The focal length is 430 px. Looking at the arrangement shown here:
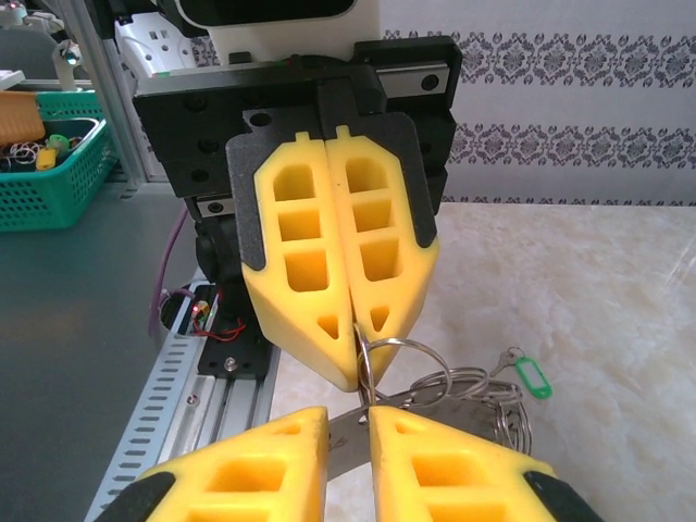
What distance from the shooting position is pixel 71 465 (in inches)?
14.27

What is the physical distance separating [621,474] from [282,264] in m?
0.398

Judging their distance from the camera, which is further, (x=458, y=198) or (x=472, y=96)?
(x=458, y=198)

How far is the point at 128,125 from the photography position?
2.225 ft

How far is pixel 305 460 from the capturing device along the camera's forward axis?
6.8cm

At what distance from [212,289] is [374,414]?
478mm

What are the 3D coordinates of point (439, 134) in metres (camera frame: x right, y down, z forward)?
(0.033, -0.048, 0.155)

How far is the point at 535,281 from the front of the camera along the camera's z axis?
1.801 ft

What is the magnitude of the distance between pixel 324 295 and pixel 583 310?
0.497m

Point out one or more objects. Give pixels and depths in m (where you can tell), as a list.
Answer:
- keyring (468,386)
- green tag (531,375): 0.436 m
- green basket (54,163): 0.571 m

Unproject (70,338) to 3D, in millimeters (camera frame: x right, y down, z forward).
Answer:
(-308, 81, 469)

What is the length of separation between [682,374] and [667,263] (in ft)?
0.659

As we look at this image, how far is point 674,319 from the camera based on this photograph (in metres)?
0.498

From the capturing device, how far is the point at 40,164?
1.847 feet

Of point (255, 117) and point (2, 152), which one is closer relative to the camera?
point (255, 117)

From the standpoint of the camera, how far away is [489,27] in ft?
1.949

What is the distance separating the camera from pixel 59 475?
0.356 metres
